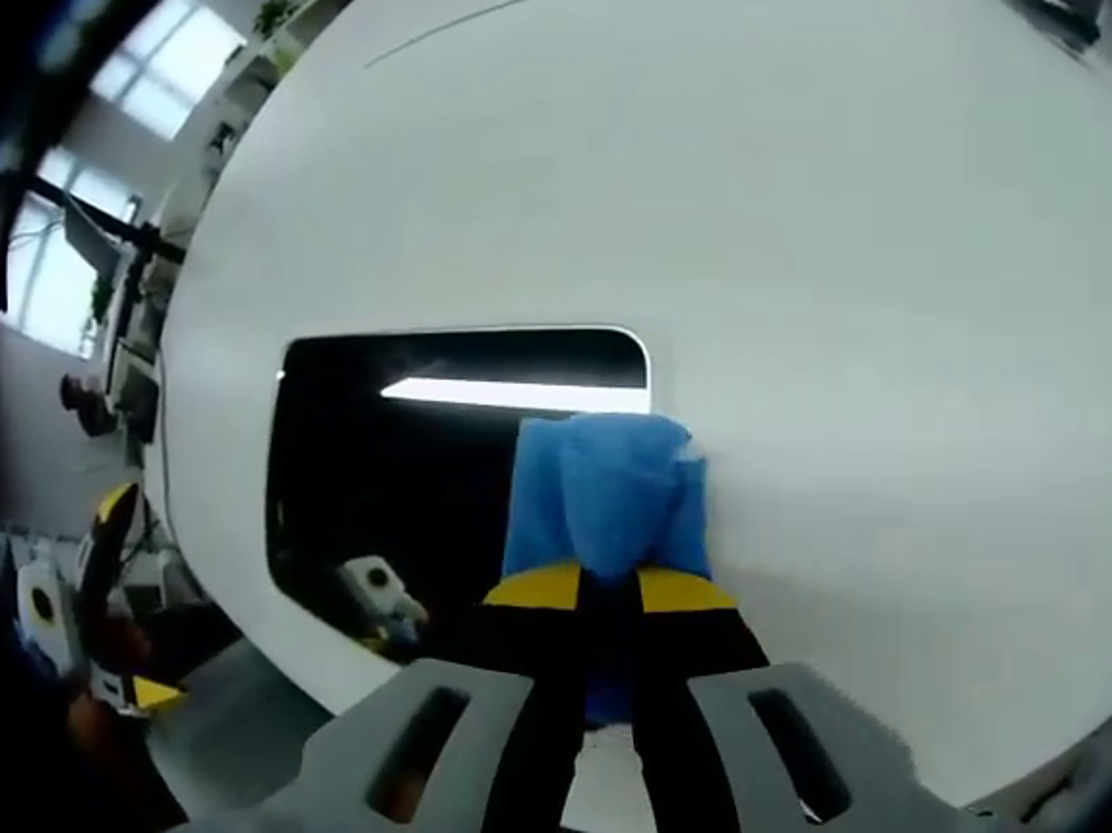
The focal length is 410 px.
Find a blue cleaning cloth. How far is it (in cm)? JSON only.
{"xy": [607, 494], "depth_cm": 10.2}
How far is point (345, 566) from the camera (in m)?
0.163
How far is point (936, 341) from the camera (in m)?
0.114
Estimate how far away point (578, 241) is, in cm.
16.5
